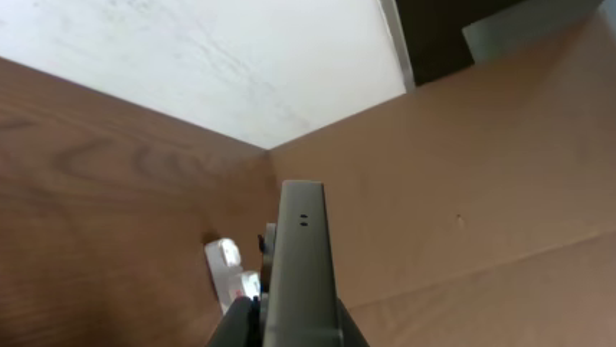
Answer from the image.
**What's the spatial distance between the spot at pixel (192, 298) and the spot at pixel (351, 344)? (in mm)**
577 mm.

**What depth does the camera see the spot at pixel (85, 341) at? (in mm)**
422 mm.

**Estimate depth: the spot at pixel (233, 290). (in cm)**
66.1 cm.

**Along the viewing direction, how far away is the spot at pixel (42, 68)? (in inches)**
19.0 in.

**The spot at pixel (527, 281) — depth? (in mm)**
933 mm.

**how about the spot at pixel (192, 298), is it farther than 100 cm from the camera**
No.

